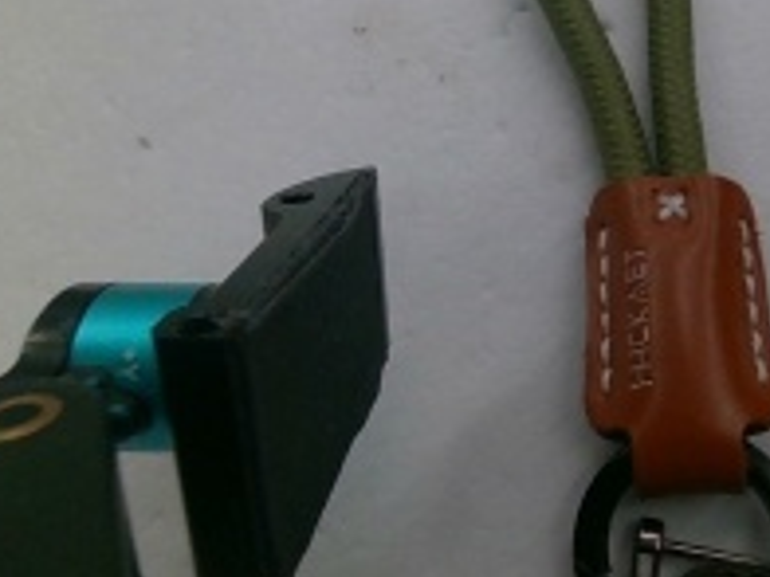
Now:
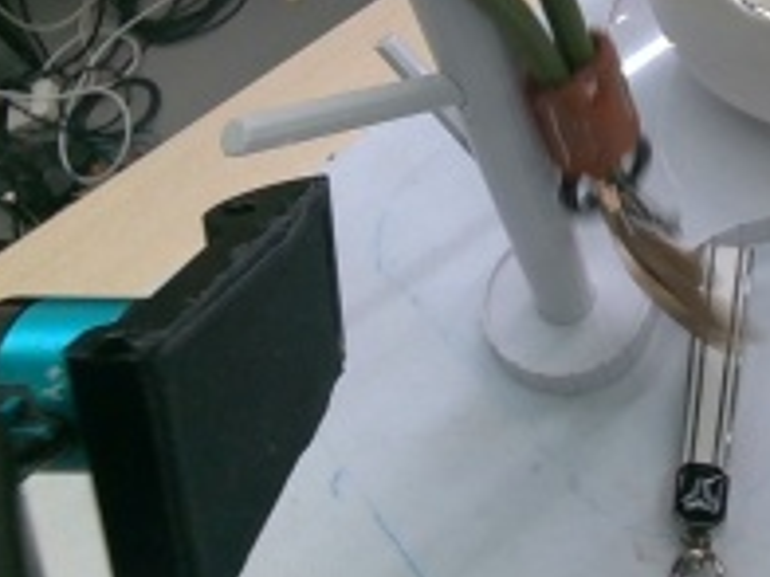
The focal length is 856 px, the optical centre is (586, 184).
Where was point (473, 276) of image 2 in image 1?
out of view
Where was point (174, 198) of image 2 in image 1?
out of view
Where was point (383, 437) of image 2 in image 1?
out of view
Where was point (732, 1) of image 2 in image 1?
out of view
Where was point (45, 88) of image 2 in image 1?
out of view
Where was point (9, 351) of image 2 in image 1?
on the gripper
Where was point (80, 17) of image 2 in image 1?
out of view
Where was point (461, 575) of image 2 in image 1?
out of view
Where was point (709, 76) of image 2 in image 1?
out of view
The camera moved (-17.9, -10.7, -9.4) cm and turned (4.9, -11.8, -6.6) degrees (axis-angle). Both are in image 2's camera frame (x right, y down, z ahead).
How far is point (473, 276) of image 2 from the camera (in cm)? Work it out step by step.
Same point in image 1: out of view, so can't triangulate
Estimated depth ≈ 31.3 cm
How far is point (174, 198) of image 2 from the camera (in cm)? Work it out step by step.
Same point in image 1: out of view, so can't triangulate
Estimated depth ≈ 37.3 cm
